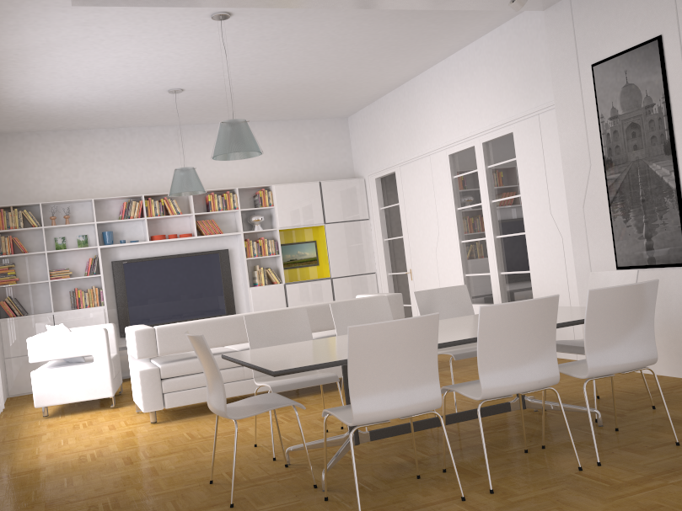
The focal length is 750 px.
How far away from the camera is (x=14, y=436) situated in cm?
675

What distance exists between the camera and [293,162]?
1153cm

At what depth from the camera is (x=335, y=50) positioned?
8069 millimetres

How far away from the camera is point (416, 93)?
31.9ft

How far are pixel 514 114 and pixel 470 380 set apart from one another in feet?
9.33

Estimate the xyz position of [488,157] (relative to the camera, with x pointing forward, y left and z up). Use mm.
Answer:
(8440, -1659, 1101)

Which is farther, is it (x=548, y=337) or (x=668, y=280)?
(x=668, y=280)

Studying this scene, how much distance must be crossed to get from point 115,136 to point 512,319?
323 inches

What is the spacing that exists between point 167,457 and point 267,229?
20.5ft

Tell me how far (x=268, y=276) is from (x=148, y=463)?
6.07 metres

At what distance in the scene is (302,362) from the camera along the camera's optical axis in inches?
155

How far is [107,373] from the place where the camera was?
25.0 feet

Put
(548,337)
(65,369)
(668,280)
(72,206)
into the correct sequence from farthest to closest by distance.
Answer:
(72,206) > (65,369) > (668,280) > (548,337)

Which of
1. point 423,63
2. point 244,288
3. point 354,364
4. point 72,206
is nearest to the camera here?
point 354,364

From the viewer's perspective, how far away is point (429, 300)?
5863 millimetres

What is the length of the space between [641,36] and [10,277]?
26.0 ft

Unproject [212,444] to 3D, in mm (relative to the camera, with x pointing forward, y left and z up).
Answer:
(5508, 954, -1396)

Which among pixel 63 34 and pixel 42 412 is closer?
pixel 63 34

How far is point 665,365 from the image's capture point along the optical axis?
6.06 m

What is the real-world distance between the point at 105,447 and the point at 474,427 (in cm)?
286

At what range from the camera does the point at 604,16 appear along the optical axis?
6272mm

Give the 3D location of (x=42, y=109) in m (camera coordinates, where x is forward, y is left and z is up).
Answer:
(9.01, 3.62, 1.78)

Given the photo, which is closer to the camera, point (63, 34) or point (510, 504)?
point (510, 504)
